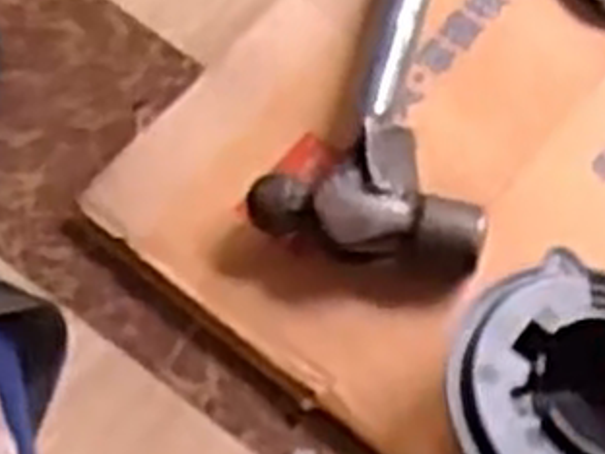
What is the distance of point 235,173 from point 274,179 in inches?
1.13

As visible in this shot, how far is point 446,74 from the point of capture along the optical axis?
84.1 cm

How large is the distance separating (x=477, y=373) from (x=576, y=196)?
15.1 cm

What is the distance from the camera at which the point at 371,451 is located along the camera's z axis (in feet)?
2.517

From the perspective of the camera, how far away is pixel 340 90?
856mm

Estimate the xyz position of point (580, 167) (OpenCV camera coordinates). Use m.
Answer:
(0.151, -0.032, 0.810)

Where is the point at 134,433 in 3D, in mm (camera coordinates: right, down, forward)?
(-83, 105, 792)

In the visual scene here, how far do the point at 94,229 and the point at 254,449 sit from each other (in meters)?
0.151

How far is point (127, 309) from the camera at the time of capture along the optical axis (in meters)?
0.821

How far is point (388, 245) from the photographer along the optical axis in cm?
77.1

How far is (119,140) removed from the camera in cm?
86.2

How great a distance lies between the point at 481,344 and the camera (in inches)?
27.66

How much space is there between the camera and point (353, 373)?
775 millimetres

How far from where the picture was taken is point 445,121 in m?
0.823

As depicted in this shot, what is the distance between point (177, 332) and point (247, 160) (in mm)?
99

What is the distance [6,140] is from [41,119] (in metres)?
0.023

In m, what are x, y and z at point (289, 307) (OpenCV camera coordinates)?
(-0.006, 0.042, 0.794)

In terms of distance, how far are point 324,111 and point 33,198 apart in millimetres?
164
